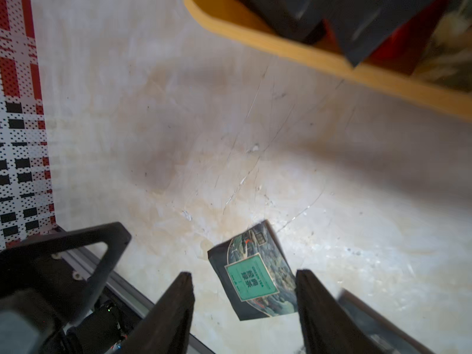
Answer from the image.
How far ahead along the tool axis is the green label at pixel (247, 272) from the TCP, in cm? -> 7.8
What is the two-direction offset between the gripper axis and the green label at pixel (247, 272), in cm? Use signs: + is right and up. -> +0.5, -8.6
